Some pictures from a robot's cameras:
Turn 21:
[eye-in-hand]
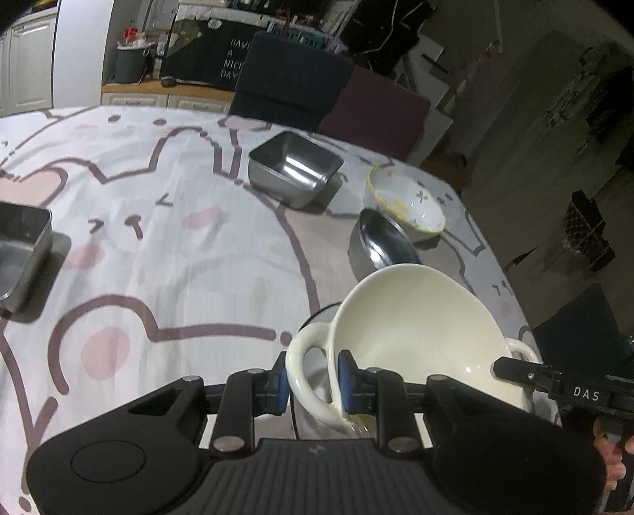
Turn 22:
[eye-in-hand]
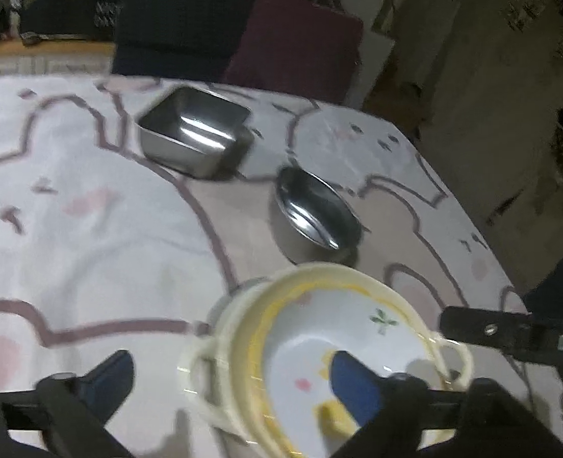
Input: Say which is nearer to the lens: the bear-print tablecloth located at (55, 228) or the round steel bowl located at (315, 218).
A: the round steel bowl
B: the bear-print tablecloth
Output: B
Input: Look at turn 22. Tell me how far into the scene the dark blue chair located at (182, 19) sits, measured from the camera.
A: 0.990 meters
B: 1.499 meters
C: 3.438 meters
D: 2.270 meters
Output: A
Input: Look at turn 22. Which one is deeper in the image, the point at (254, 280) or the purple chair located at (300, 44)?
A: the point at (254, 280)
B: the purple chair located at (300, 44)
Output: B
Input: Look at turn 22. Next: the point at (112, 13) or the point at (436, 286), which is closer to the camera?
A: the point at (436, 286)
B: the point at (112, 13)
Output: A
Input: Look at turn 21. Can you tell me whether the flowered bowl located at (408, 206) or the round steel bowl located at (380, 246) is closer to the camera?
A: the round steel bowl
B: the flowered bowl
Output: A
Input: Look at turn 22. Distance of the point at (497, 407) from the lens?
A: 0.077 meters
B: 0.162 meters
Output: A
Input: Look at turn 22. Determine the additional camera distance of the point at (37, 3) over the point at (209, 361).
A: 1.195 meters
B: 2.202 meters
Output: A
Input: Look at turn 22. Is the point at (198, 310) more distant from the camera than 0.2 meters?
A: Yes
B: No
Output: A
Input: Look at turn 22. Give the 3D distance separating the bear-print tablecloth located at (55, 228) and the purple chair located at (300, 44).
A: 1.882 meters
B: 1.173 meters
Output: A
